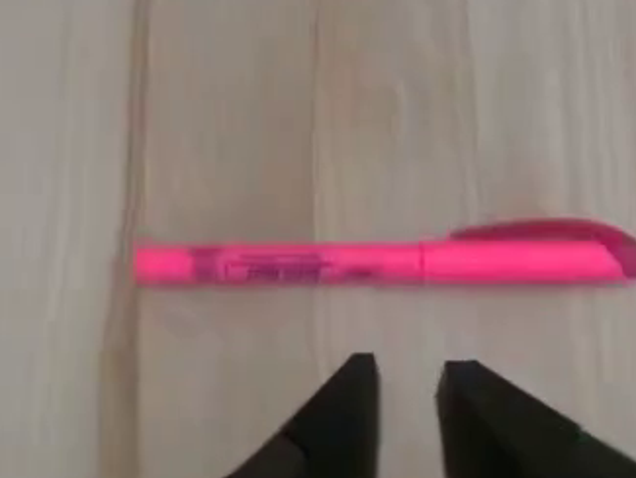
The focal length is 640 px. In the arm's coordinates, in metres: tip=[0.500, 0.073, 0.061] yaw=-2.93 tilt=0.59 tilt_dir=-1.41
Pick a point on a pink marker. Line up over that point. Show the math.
Pink marker: pixel (390, 261)
Going straight down, the gripper lands at: (376, 388)
Error right in the picture ≈ 0.004 m
Error up in the picture ≈ 0.034 m
Picture right, in the arm's axes = (cos(yaw), sin(yaw)) = (cos(-2.93), sin(-2.93)) = (-0.978, -0.210)
Picture up, in the arm's axes = (-sin(yaw), cos(yaw)) = (0.210, -0.978)
Move = error right · picture right + error up · picture up = 0.004 · (-0.978, -0.210) + 0.034 · (0.210, -0.978) = (0.003, -0.034) m
Target = tip + move = (0.500, 0.073) + (0.003, -0.034) = (0.503, 0.039) m
Distance to move = √(0.003² + (-0.034)²) = 0.034 m
Lined up before moving (within 0.02 m)? 0.034 ≥ 0.02, so no
